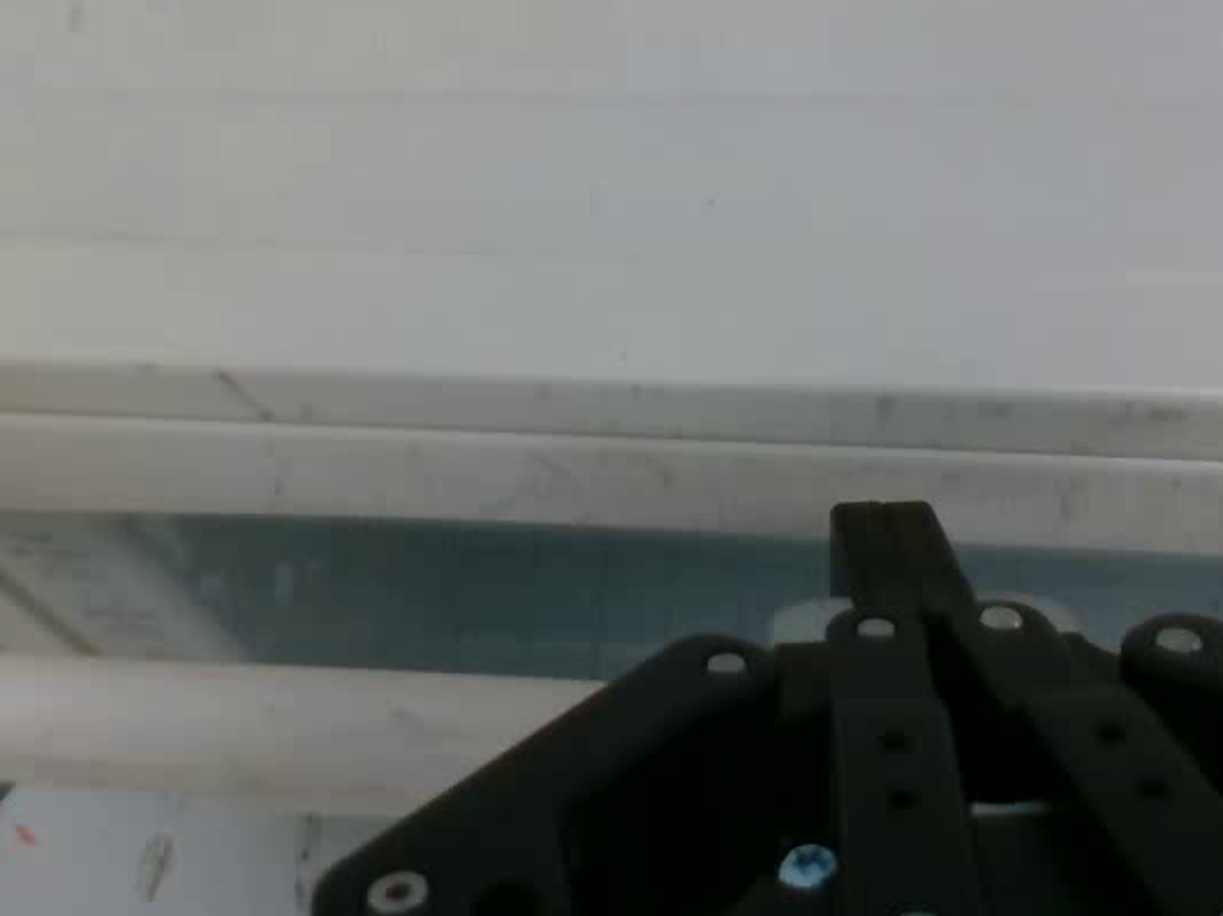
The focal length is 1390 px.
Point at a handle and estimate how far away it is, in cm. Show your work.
Pixel: (204, 711)
Edge pixels: (255, 801), (262, 667)
Apparent size = sqrt((262 - 255)^2 + (801 - 667)^2) = 134 px
True size ≈ 1.9 cm
Distance = focal length * true size / apparent size = 1390 * 1.9 / 134 = 19.7 cm
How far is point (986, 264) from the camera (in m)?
0.21
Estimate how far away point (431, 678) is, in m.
0.20
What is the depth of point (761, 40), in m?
0.23
